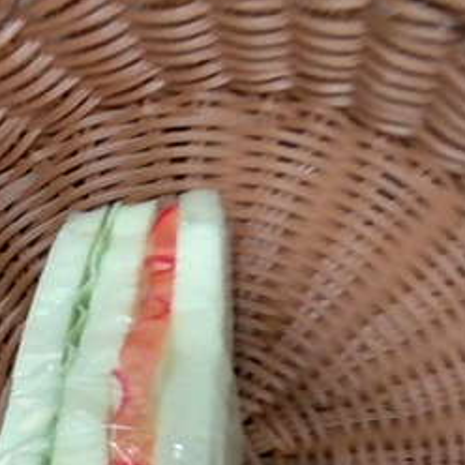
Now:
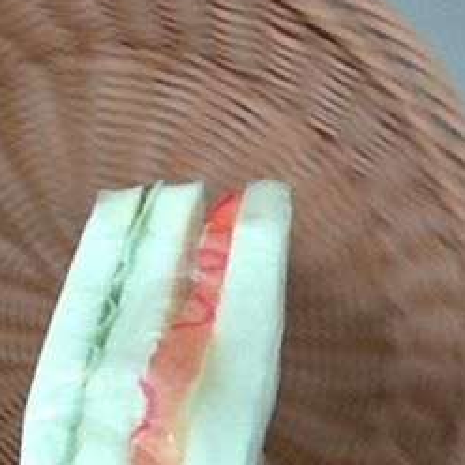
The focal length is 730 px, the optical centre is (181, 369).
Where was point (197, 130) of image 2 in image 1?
[319, 203]
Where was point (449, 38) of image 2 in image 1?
out of view
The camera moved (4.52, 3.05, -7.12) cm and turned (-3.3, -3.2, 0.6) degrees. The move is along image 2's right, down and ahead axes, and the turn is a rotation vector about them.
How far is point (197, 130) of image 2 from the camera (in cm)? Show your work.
In image 1: (319, 203)
Lens distortion: small
Corrected for the turn = (319, 203) rotated by (3.3, 3.2, -0.6) degrees = (362, 154)
Disparity in x = 362 - 197 = 165 px
Pixels from centre = 362 - 181 = 181 px
Depth = (focal length * move right - pixels from centre * move ahead) / disparity = (730 * 4.52 - 181 * (-7.12)) / 165 = (3299.6 - (-1288.72)) / 165 = 4588.32 / 165 = 27.8 cm
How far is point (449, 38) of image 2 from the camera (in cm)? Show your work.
In image 1: out of view, so can't triangulate
Depth ≈ 26.5 cm
